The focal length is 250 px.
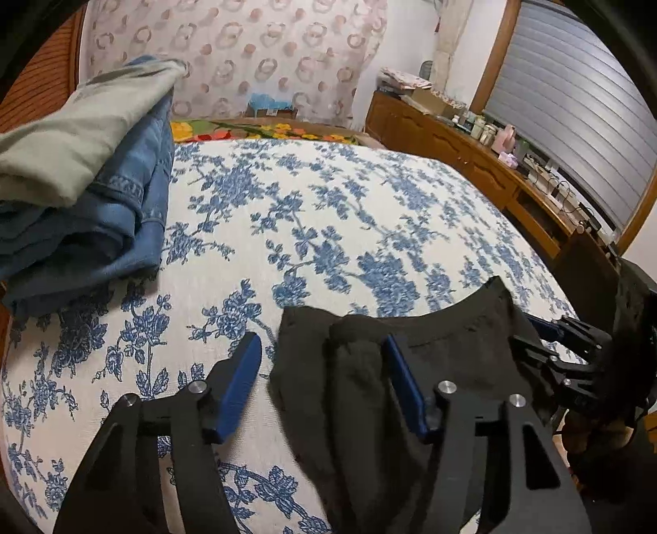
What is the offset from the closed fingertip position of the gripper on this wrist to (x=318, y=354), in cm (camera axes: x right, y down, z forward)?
(-0.1, 0.8, 0.3)

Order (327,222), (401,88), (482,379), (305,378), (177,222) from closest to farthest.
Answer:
1. (305,378)
2. (482,379)
3. (177,222)
4. (327,222)
5. (401,88)

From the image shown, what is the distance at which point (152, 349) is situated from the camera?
0.12 metres

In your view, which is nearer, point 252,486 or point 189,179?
point 252,486

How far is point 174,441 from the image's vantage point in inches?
1.89

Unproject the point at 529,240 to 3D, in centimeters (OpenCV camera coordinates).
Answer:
(105.1, -18.4, 95.3)

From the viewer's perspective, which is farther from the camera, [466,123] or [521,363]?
[466,123]

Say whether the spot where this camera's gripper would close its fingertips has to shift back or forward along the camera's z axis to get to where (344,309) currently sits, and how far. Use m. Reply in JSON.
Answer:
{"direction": "forward", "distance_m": 0.035}

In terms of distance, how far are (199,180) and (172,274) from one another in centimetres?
12.5

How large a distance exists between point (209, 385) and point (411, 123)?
195.5 centimetres

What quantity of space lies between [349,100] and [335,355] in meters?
2.27

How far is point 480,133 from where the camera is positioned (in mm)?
1268

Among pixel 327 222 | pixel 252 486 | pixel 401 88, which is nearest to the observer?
pixel 252 486

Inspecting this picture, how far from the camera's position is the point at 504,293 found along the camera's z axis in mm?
194

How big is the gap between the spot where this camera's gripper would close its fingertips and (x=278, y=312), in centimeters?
3.6

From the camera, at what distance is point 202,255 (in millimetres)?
166

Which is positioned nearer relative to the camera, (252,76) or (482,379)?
(482,379)

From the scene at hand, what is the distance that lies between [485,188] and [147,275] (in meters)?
1.46

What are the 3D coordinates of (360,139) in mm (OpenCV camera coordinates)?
(219, -764, 1259)

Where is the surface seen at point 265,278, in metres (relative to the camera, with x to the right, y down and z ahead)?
(-0.038, 0.001, 0.167)

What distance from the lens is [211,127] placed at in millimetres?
996

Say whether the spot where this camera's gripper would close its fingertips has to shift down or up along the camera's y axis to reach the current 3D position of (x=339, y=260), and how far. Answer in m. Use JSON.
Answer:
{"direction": "up", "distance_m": 0.047}

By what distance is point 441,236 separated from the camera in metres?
0.26

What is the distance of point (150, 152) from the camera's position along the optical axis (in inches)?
5.34

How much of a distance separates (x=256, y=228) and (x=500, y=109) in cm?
202.2

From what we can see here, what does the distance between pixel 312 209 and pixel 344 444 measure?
193 millimetres

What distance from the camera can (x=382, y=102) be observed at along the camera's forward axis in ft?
5.70
